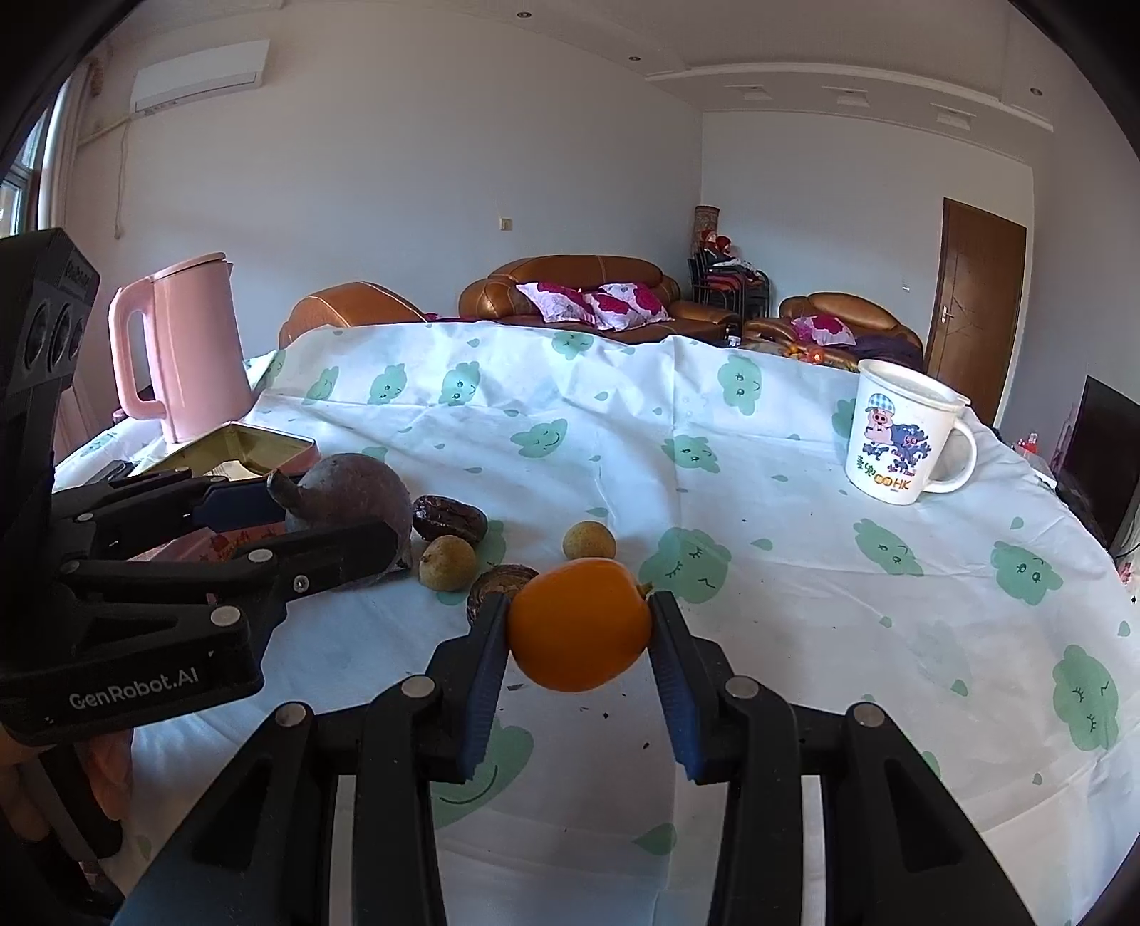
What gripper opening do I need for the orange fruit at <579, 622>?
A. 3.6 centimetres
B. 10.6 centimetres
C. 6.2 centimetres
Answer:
A.
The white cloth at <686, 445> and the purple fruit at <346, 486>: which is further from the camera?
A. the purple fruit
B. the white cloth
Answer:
B.
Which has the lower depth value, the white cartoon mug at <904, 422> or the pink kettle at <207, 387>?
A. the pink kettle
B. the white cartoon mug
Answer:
B.
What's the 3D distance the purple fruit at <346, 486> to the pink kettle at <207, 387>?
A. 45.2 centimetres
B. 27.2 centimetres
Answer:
A.
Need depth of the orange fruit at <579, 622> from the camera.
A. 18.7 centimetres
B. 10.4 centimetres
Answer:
B.
